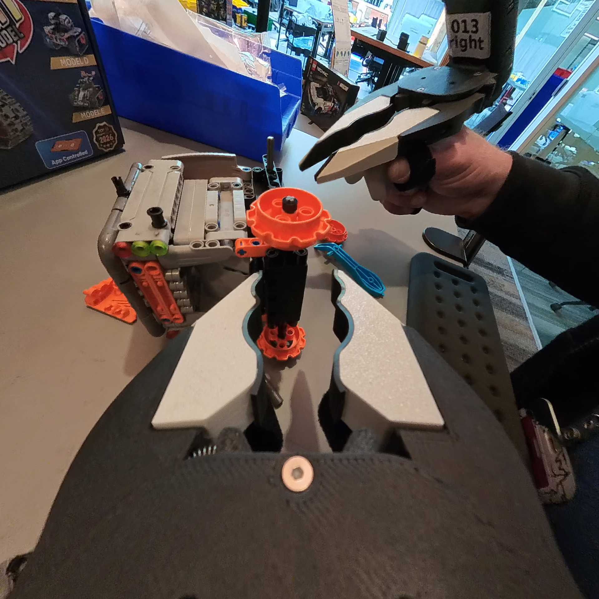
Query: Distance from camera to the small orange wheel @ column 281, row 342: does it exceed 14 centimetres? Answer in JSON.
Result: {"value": true}
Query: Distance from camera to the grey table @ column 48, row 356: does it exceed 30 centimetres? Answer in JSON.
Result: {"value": false}
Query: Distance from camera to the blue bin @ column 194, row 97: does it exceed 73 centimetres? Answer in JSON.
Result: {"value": false}
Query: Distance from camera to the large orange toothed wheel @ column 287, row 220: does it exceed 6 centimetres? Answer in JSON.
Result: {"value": true}
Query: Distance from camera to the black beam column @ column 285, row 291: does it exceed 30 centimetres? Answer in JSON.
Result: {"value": false}
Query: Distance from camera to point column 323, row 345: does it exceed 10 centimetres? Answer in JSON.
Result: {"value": true}
